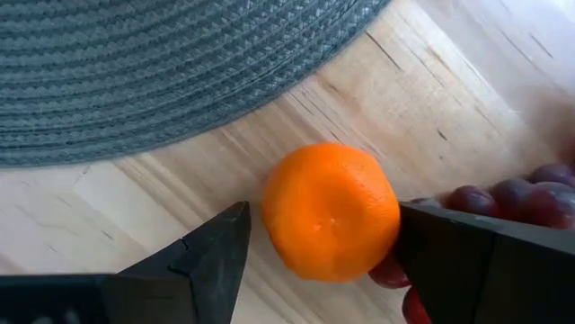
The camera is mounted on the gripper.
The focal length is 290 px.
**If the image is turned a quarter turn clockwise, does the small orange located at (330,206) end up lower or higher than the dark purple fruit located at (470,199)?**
higher

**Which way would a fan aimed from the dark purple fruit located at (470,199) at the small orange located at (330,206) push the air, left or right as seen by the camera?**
left

